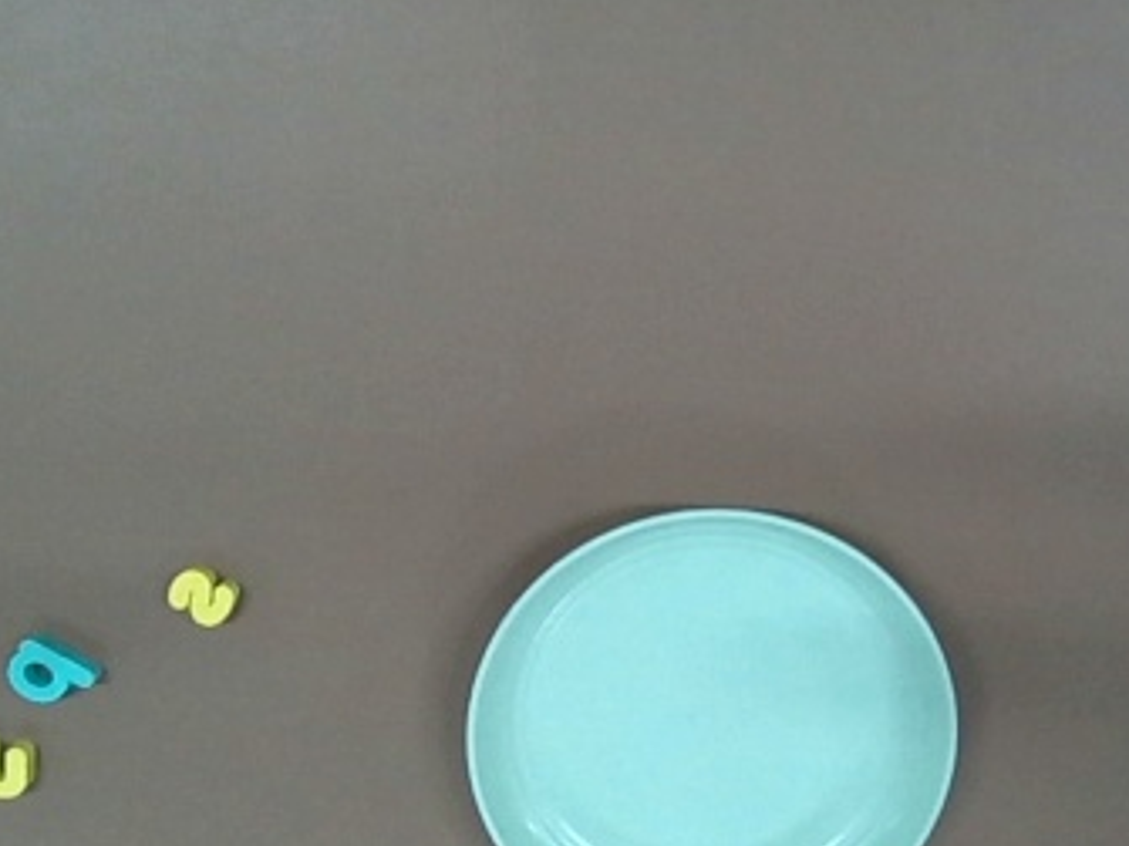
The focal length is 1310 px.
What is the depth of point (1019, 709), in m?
0.552
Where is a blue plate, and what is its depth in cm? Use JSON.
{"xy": [709, 719], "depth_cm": 54.6}
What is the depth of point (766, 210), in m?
0.492
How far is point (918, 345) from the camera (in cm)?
50.8
